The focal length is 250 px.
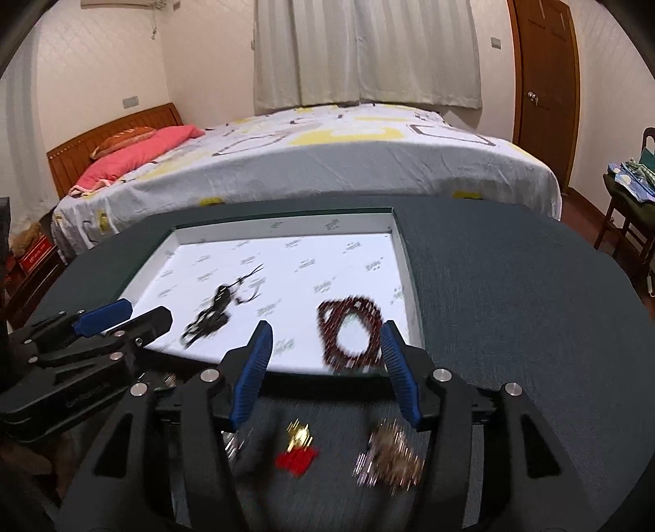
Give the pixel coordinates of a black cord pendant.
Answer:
[215, 313]

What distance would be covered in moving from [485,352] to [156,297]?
0.36 meters

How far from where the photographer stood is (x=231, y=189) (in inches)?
20.99

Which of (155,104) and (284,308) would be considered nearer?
(284,308)

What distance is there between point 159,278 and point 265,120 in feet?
4.28

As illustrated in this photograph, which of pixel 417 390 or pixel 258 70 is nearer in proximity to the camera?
pixel 417 390

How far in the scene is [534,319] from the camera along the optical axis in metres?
0.18

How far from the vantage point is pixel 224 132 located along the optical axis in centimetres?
114.5

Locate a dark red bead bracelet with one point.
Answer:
(350, 332)

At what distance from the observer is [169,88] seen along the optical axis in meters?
1.54

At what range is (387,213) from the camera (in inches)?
11.74

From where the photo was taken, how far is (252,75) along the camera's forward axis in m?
1.50

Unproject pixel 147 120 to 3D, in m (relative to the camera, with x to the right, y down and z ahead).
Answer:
(-1.448, -1.160, 1.392)

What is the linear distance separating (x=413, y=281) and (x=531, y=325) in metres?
0.14

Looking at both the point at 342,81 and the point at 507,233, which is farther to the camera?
the point at 342,81

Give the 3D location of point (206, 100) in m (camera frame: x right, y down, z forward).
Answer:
(-1.022, -1.392, 1.639)

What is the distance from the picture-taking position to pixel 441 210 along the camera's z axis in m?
0.39

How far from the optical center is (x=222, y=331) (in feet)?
0.72

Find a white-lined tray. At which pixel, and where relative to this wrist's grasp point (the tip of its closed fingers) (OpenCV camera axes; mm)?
(287, 229), offset (-53, -81, 197)

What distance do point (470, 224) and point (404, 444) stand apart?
33.2cm
